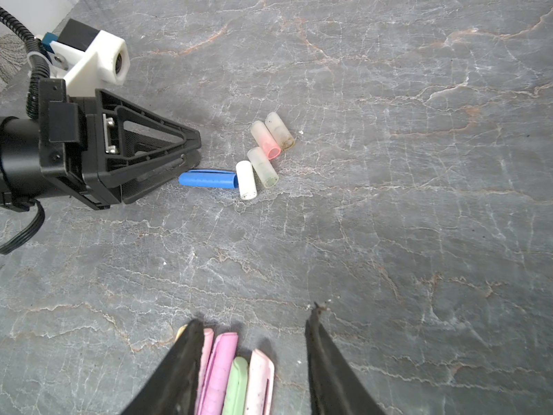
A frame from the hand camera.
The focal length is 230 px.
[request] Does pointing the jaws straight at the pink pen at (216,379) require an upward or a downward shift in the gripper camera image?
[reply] down
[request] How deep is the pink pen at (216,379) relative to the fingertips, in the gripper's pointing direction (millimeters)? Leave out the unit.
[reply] 30
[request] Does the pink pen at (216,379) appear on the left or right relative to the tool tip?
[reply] left
